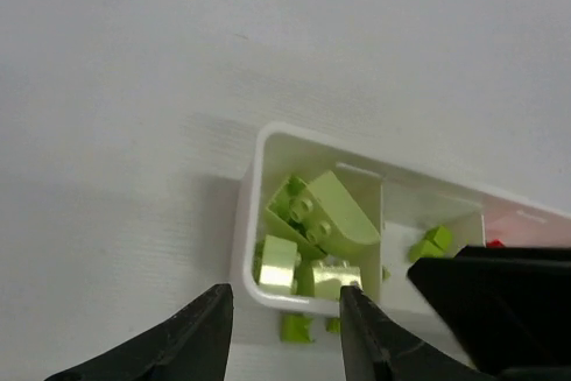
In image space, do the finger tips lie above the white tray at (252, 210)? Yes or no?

no

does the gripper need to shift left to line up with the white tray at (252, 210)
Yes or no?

yes

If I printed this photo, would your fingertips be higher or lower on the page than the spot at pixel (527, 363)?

higher

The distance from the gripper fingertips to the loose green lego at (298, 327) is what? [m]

0.129 metres

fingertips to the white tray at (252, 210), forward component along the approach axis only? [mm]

72 millimetres

